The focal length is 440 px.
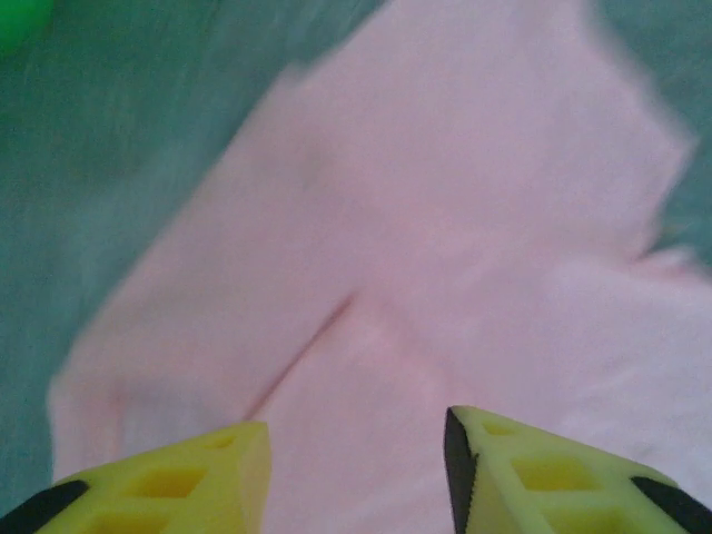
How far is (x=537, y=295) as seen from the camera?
0.23 meters

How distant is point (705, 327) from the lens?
10.06 inches

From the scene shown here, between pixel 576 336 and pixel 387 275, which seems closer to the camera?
pixel 387 275

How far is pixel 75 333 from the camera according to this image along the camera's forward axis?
0.550 ft

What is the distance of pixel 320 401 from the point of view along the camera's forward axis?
193 mm

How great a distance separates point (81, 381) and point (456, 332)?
0.16 meters

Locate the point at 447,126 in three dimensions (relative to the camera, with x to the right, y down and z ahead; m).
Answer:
(0.048, -0.069, 0.213)

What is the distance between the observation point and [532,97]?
227 millimetres

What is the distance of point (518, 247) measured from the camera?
8.76 inches

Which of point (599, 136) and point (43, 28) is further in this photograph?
point (599, 136)

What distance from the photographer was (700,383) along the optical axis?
253 millimetres

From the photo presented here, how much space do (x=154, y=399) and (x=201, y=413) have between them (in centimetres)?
2.0

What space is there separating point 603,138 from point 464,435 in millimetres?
227

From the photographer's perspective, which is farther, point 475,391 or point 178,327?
point 475,391

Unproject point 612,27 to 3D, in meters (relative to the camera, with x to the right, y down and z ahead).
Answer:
(0.147, -0.135, 0.243)

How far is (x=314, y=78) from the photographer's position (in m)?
0.20

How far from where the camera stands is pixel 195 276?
7.09 inches

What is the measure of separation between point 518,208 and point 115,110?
190 mm

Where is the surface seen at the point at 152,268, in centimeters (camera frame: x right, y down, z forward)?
(-8.0, 0.0, 17.6)

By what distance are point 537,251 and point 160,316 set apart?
183 millimetres

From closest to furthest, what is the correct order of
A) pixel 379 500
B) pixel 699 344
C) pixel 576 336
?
pixel 379 500
pixel 576 336
pixel 699 344

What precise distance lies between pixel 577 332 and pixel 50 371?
0.801 ft

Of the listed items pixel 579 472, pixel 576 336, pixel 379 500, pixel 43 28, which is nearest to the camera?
pixel 579 472
